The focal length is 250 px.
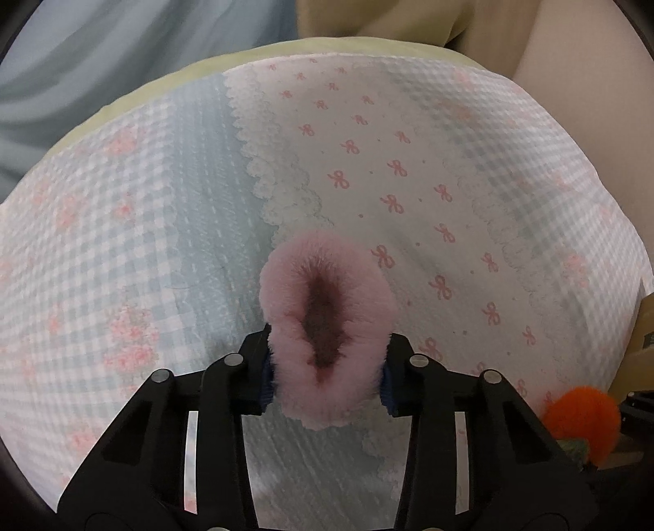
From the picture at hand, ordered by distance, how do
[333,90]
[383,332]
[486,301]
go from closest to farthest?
[383,332]
[486,301]
[333,90]

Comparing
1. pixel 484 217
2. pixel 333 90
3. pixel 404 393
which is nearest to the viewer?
pixel 404 393

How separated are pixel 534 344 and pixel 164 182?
0.843 feet

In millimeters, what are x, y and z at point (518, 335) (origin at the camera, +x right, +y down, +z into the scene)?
(108, 46, 106)

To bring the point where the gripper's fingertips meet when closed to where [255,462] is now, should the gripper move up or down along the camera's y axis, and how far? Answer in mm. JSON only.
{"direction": "down", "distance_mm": 58}

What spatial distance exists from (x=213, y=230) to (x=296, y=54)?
28.0 centimetres

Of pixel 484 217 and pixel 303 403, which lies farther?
pixel 484 217

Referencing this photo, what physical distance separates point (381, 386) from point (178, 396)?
71 mm

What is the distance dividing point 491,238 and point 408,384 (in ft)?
0.383

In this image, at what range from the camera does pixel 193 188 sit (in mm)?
139

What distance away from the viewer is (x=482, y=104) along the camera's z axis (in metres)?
0.213

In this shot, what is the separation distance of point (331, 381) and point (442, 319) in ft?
0.212

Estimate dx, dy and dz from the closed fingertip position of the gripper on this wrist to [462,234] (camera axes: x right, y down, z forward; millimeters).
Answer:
(82, -47, 5)

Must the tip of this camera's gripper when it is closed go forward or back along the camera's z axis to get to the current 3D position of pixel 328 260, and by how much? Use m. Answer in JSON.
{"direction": "back", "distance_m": 0.033}

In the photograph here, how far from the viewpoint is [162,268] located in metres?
0.115

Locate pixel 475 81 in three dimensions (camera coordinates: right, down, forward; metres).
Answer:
(0.216, -0.251, 0.252)

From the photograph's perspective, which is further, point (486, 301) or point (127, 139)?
point (127, 139)

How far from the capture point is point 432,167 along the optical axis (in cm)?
16.1

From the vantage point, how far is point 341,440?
9.0 cm

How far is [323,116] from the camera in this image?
174 millimetres

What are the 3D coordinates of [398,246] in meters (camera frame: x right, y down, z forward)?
(0.038, -0.004, 0.130)

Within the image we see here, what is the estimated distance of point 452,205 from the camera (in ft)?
0.478

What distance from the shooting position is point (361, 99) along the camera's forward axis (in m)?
0.190

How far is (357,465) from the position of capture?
0.084 m

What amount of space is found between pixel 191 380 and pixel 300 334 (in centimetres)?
4.4

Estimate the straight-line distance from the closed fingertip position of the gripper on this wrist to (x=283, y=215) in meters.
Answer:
0.060

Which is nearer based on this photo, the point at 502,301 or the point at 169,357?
the point at 169,357
